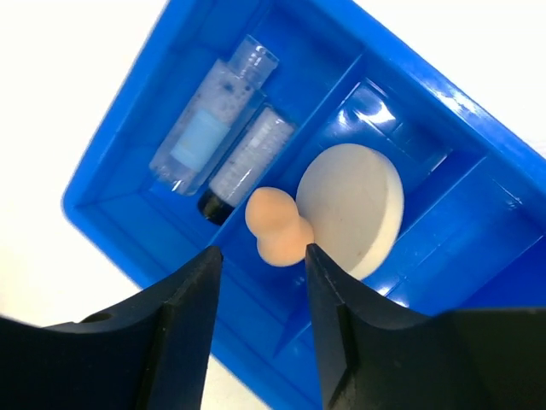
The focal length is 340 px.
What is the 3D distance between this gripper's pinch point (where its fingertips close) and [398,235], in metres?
0.085

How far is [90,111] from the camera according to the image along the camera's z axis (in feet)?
0.965

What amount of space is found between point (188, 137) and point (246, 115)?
0.138 ft

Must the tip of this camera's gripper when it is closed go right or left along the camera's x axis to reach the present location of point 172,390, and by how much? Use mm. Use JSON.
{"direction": "left", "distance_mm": 17}

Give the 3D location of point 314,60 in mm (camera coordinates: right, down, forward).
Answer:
(28, -102, 233)

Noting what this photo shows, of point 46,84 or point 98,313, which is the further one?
point 46,84

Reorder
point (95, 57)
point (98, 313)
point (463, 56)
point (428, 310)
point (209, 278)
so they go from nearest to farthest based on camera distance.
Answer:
point (98, 313), point (209, 278), point (463, 56), point (428, 310), point (95, 57)

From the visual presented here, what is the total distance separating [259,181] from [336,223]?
53mm

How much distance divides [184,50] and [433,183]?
168 mm

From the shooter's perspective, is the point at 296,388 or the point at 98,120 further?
the point at 98,120

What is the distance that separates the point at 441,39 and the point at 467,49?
17mm

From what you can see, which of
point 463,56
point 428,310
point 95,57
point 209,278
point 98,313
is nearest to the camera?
point 98,313

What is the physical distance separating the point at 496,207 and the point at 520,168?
89mm

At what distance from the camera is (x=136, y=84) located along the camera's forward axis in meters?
0.186

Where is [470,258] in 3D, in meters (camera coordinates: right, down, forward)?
(0.137, 0.036, 0.234)

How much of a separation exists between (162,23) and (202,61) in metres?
0.039

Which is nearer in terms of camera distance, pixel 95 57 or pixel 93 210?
pixel 93 210

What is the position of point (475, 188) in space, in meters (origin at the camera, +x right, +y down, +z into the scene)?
(0.135, -0.013, 0.224)

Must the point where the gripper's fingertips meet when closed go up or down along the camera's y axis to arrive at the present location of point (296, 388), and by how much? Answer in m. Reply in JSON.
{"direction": "down", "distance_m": 0.098}

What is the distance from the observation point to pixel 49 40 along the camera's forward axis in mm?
290

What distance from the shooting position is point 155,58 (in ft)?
0.591

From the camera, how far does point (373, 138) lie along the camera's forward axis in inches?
9.21

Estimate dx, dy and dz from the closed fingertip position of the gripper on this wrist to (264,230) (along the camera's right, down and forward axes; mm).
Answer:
(-1, -6, 51)

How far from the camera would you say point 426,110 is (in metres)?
0.174

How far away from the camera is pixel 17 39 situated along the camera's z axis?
298 mm

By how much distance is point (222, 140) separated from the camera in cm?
22.8

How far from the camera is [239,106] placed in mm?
220
